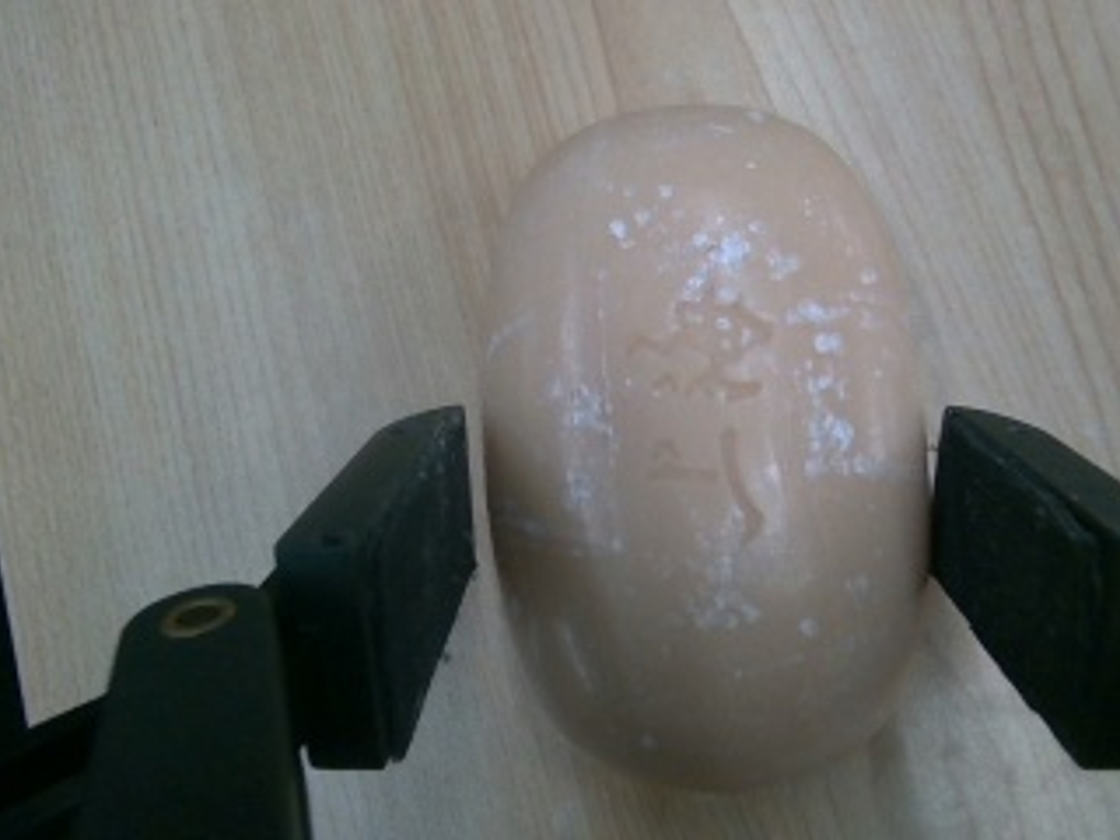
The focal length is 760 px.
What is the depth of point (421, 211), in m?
0.12
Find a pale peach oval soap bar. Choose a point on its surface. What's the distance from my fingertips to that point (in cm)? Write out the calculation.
Where the fingertips would meet: pixel (702, 478), depth ≈ 11.2 cm
Pale peach oval soap bar: pixel (708, 446), depth ≈ 8.9 cm
Forward = object depth - fingertip depth = 8.9 - 11.2 = -2.3 cm
Right of the fingertips ≈ -0.1 cm
Down from the fingertips ≈ -0.5 cm
Total distance = sqrt(forward^2 + right^2 + down^2) = sqrt((-2.3)^2 + (-0.1)^2 + (-0.5)^2) = 2.4 cm
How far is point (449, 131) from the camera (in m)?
0.12
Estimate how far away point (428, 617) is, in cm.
7.8
